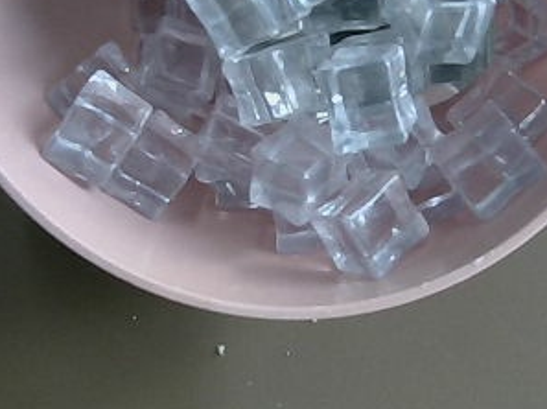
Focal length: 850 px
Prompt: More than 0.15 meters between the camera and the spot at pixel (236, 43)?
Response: yes

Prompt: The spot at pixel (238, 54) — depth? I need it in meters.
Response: approximately 0.243 meters

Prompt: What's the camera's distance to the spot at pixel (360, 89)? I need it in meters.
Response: approximately 0.237 meters

